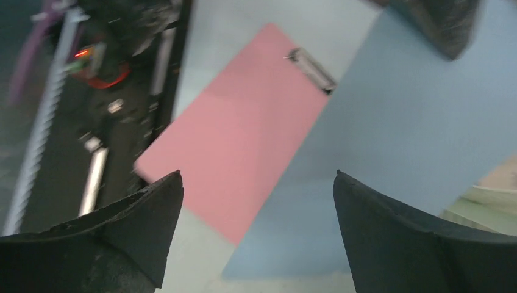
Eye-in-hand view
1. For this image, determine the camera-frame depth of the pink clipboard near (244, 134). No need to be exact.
40 cm
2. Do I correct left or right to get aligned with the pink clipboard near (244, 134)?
Left
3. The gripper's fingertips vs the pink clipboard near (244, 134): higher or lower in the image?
Lower
